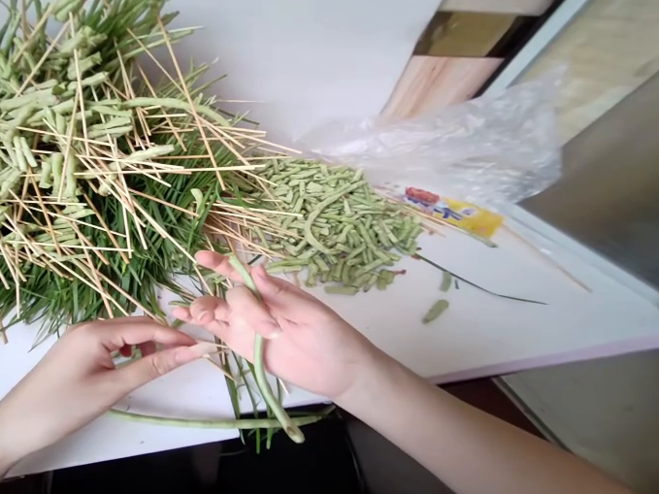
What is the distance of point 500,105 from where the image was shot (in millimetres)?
532

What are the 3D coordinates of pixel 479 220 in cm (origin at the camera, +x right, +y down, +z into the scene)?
(22.4, -5.8, 65.8)

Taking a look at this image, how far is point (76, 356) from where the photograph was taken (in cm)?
14.0

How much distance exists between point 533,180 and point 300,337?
62.1cm

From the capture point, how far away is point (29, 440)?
0.113 m

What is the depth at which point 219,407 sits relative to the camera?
0.264 metres

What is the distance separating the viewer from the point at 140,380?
157 millimetres

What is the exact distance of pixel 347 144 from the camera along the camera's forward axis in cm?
56.5

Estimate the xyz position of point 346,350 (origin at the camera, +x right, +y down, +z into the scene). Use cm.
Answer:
(0.7, 8.3, 20.6)

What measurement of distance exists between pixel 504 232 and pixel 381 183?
22.0 centimetres

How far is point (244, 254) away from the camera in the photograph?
0.423 m

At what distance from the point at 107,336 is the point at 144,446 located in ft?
0.507

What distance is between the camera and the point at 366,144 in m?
0.560

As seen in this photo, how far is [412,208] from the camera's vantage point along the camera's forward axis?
0.621m

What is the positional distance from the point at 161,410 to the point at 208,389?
48 millimetres

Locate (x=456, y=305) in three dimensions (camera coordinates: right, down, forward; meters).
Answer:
(0.139, 0.096, 0.472)
